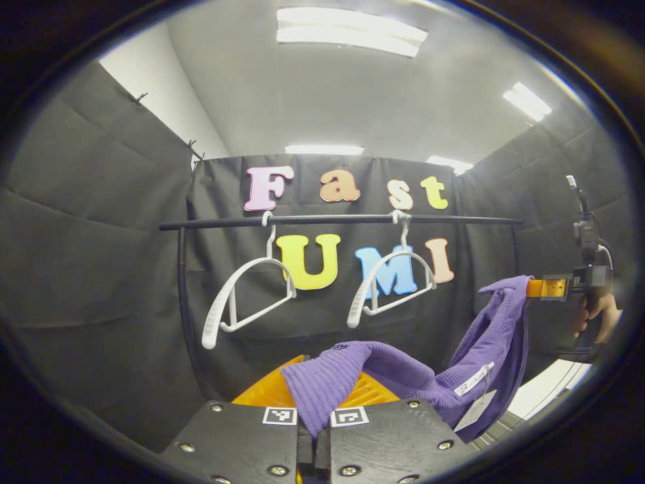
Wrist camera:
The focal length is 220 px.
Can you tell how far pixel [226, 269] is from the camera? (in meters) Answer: 1.004m
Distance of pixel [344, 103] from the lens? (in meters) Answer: 1.967m
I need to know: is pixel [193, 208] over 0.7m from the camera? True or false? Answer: True
